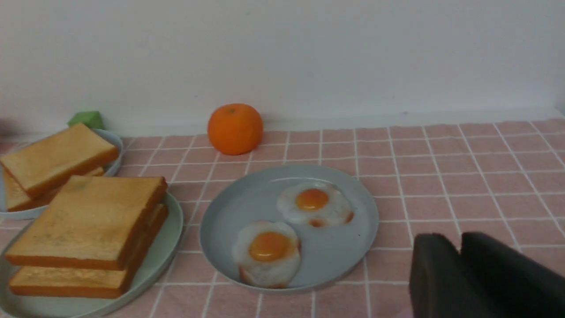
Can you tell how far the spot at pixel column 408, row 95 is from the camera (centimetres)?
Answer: about 58.2 cm
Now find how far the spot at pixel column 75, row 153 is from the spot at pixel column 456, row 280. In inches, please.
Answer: about 21.4 in
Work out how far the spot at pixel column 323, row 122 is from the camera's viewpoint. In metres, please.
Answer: about 0.603 m
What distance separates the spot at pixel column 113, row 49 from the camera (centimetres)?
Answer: about 57.1 cm
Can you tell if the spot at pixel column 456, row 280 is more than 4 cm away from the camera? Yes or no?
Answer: yes
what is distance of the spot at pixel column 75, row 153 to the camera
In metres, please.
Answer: about 0.525 m
